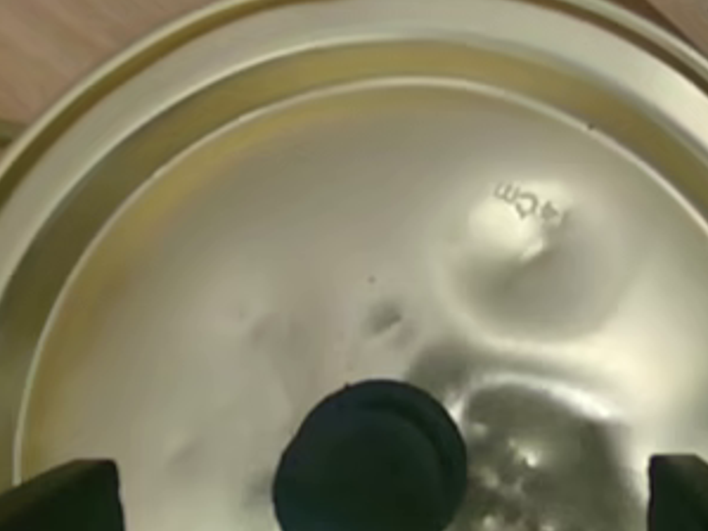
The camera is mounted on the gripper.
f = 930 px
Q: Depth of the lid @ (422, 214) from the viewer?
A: roughly 15.6 cm
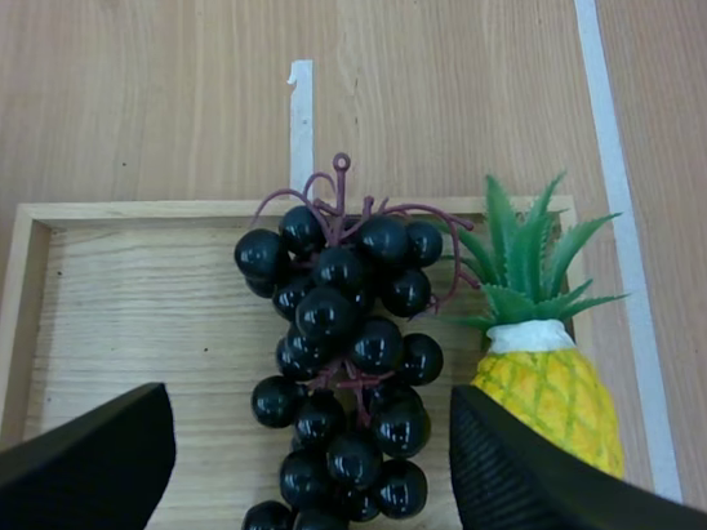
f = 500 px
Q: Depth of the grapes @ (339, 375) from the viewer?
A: roughly 20.0 cm
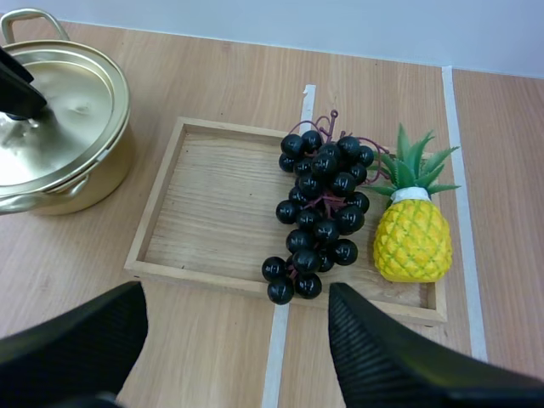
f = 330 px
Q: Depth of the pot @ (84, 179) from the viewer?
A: roughly 26.2 cm
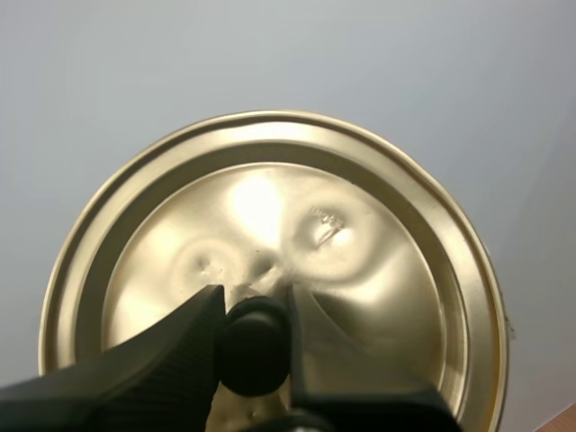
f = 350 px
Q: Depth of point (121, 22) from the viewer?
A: roughly 35.2 cm
